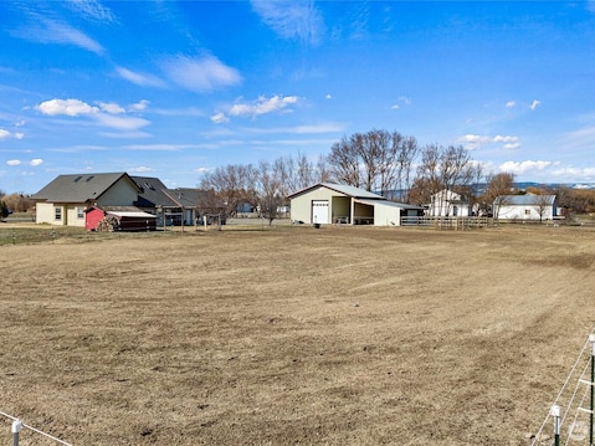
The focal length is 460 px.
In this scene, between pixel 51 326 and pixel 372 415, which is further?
pixel 51 326

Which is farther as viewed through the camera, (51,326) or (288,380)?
(51,326)

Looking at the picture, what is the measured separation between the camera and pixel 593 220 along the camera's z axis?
70.4 meters

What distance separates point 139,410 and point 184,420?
61 cm

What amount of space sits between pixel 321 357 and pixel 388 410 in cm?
193

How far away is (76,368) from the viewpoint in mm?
6406

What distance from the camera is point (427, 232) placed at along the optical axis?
41.3m

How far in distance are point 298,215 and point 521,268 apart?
4155 centimetres

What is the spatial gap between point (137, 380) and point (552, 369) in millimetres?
5925

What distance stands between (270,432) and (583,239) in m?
36.5

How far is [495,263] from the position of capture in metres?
19.1

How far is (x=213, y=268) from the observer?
1628 centimetres

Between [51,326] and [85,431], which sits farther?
[51,326]

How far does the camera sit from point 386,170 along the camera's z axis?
7573 cm

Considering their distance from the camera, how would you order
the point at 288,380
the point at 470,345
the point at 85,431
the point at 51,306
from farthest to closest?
the point at 51,306, the point at 470,345, the point at 288,380, the point at 85,431

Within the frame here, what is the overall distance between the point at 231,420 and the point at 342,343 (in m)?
3.22

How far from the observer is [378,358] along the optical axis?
23.4ft

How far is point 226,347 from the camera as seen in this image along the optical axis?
750 cm

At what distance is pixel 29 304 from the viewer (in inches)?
402

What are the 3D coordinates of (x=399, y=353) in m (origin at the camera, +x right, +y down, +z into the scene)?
(1.61, 2.08, 7.38)

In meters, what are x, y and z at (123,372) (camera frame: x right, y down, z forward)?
(-2.48, 2.12, 6.32)

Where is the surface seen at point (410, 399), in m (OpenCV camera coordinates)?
(1.38, 2.17, 5.70)

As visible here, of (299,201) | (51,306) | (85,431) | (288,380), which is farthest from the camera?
(299,201)
